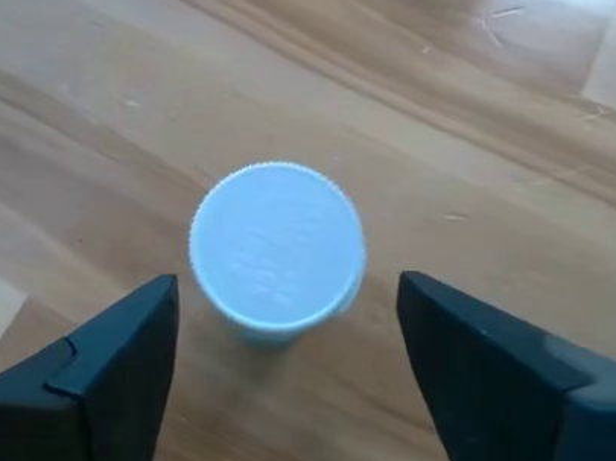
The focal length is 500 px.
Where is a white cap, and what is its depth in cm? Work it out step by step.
Pixel: (276, 230)
Edge pixels: (200, 285), (354, 208)
Size in pixels = sqrt((354 - 200)^2 + (285 - 208)^2) = 172 px
True size: about 2.5 cm
Depth = focal length * true size / size in pixels = 500 * 2.5 / 172 = 7.3 cm
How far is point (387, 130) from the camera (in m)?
0.147
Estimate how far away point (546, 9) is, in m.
0.159
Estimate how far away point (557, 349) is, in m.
0.070
